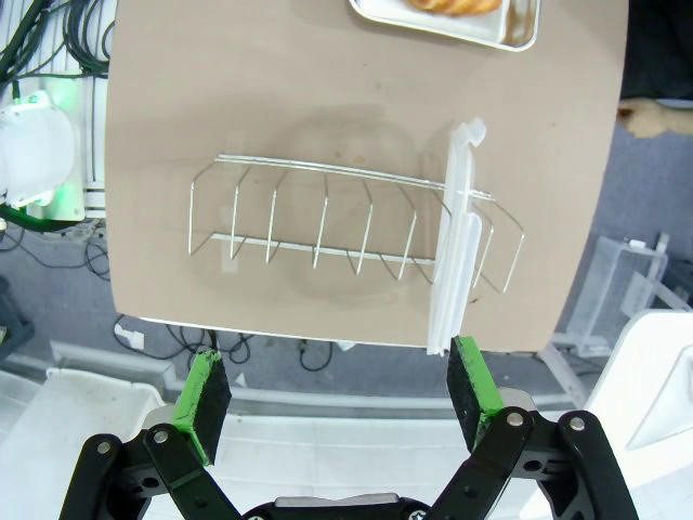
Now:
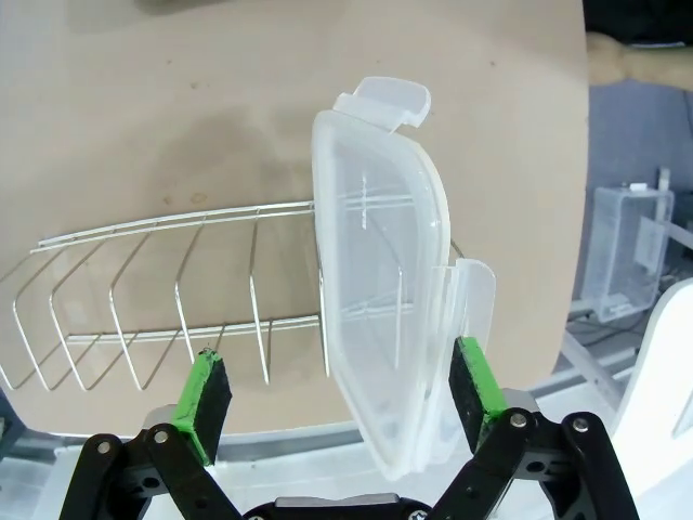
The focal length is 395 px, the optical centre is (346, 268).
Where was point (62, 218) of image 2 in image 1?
[248, 143]
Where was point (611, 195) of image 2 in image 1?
[611, 246]
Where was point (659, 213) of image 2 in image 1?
[652, 272]
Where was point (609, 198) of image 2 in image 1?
[609, 248]
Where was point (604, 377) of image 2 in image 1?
[577, 385]
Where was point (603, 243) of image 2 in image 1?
[596, 286]
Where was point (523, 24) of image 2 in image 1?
[578, 103]
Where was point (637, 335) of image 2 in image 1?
hidden
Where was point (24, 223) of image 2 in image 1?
[209, 138]
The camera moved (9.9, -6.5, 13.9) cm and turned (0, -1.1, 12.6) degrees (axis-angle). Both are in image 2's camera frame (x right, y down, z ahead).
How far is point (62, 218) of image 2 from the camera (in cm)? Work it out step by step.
Match in image 1: (248, 143)
Lens distortion: too large to triangulate
Estimated depth ≈ 24.5 cm
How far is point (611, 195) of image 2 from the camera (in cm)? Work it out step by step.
Match in image 1: (611, 246)
Lens distortion: too large to triangulate
Estimated depth ≈ 122.4 cm
